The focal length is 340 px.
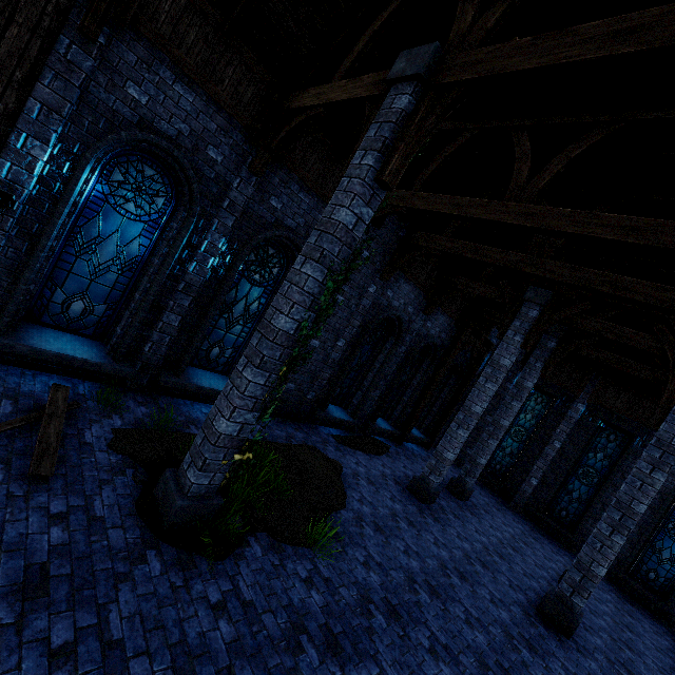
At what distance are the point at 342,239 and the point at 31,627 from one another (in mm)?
4859

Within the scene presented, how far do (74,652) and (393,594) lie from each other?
4583 millimetres

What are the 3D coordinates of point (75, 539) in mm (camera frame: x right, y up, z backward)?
(-2917, -2248, -3756)

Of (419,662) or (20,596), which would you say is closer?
(20,596)

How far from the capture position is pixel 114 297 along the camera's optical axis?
6812 millimetres

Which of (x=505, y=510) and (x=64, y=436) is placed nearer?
(x=64, y=436)

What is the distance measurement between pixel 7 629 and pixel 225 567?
7.07 feet

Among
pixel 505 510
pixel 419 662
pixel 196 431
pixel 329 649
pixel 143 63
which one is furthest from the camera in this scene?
pixel 505 510

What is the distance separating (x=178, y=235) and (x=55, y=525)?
194 inches

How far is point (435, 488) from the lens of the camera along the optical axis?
10312 millimetres

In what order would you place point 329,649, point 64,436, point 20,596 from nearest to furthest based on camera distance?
1. point 20,596
2. point 329,649
3. point 64,436

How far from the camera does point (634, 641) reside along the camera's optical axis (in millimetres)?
9039

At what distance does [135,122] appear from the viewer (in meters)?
5.65

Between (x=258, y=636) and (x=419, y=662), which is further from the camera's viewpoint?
(x=419, y=662)

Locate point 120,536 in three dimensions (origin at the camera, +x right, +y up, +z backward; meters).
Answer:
(-2.62, -2.40, -4.07)

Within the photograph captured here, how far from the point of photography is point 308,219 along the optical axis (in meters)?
8.32

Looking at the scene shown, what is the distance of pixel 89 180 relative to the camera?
18.2 feet

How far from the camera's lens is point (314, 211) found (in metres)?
8.34

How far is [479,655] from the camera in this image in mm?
5441

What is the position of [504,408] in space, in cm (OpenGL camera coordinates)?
(613, -261, -1237)

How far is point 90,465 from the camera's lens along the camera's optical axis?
4816 millimetres

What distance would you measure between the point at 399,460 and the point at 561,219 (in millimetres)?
9997

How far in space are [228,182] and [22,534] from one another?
6.29m
